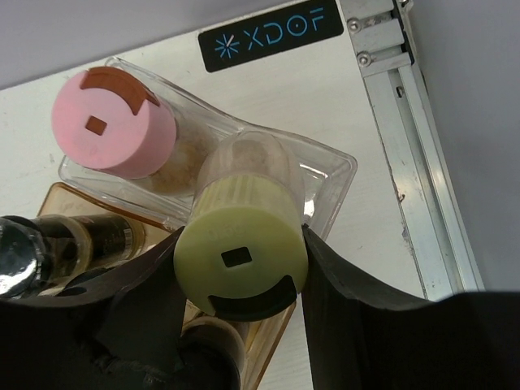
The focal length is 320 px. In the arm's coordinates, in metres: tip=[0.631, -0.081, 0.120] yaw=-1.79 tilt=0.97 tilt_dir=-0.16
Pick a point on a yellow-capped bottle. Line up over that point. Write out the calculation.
Yellow-capped bottle: at (244, 204)
Going straight down, the gripper lands at: (246, 235)
Offset right in the picture ≈ 0.005 m
Offset up in the picture ≈ 0.011 m
Picture right, in the arm's axes = (cos(yaw), sin(yaw)) = (cos(-1.79), sin(-1.79)) = (-0.217, -0.976)
Picture up, in the arm's axes = (-sin(yaw), cos(yaw)) = (0.976, -0.217)
Move = offset right × picture right + offset up × picture up = 0.005 × (-0.217, -0.976) + 0.011 × (0.976, -0.217) = (0.010, -0.007) m
Target = tip + move = (0.631, -0.081) + (0.010, -0.007) = (0.641, -0.088) m
Length of the move = √(0.010² + (-0.007)²) = 0.012 m
Lined up before moving (within 0.02 m)? 0.012 < 0.02, so yes
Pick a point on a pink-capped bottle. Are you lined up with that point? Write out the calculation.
Pink-capped bottle: at (114, 122)
Going straight down, the gripper lands at: (246, 235)
Offset right in the picture ≈ -0.057 m
Offset up in the picture ≈ 0.050 m
Picture right, in the arm's axes = (cos(yaw), sin(yaw)) = (cos(-1.79), sin(-1.79)) = (-0.217, -0.976)
Picture up, in the arm's axes = (-sin(yaw), cos(yaw)) = (0.976, -0.217)
Move = offset right × picture right + offset up × picture up = -0.057 × (-0.217, -0.976) + 0.050 × (0.976, -0.217) = (0.061, 0.045) m
Target = tip + move = (0.631, -0.081) + (0.061, 0.045) = (0.692, -0.036) m
Length of the move = √(0.061² + 0.045²) = 0.076 m
Lined up (within 0.02 m)? 0.076 ≥ 0.02, so no
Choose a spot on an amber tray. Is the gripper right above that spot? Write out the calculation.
Amber tray: at (58, 197)
Going straight down, the gripper lands at: (246, 235)
Offset right in the picture ≈ -0.118 m
Offset up in the picture ≈ 0.021 m
Picture right, in the arm's axes = (cos(yaw), sin(yaw)) = (cos(-1.79), sin(-1.79)) = (-0.217, -0.976)
Picture up, in the arm's axes = (-sin(yaw), cos(yaw)) = (0.976, -0.217)
Move = offset right × picture right + offset up × picture up = -0.118 × (-0.217, -0.976) + 0.021 × (0.976, -0.217) = (0.046, 0.111) m
Target = tip + move = (0.631, -0.081) + (0.046, 0.111) = (0.677, 0.030) m
Length of the move = √(0.046² + 0.111²) = 0.120 m
Lined up (within 0.02 m)? 0.120 ≥ 0.02, so no
